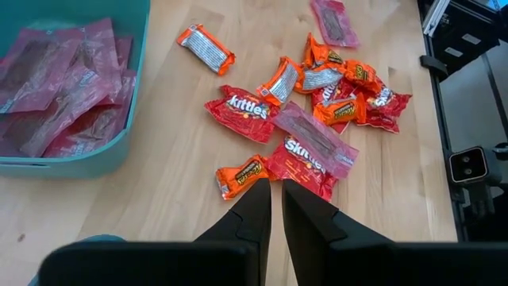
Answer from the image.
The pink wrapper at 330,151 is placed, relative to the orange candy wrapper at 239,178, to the right in this shot.
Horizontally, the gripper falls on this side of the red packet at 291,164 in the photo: left
